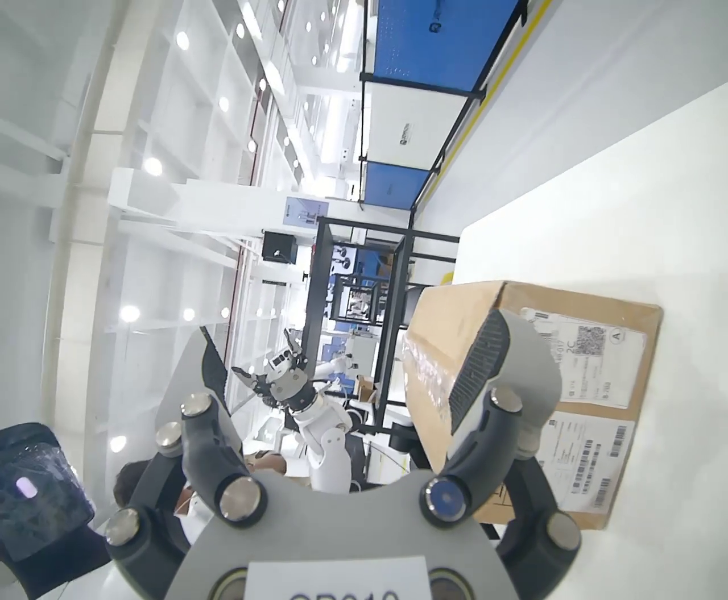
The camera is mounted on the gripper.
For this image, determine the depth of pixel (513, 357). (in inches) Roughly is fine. Approx. 3 inches
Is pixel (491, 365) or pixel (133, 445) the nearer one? Pixel (491, 365)
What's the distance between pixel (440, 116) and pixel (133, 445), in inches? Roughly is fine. Approx. 231 inches
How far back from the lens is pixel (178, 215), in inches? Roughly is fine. Approx. 144 inches
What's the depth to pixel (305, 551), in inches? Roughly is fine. Approx. 2 inches
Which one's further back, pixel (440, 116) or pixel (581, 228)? Pixel (440, 116)
